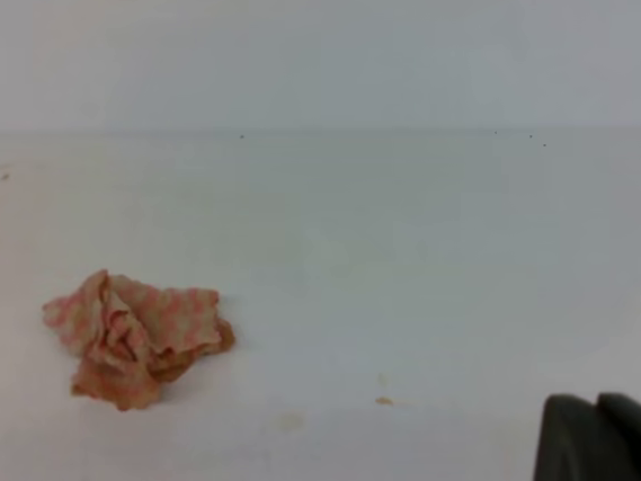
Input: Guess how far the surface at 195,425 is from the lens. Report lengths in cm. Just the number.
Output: 34.0
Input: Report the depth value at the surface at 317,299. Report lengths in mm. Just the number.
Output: 427
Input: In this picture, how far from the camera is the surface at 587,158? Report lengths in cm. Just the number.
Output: 58.1
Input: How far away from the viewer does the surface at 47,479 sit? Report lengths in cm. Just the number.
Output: 31.7
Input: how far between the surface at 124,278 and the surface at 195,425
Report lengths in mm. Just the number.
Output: 106
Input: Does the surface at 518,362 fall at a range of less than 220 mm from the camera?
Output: Nope
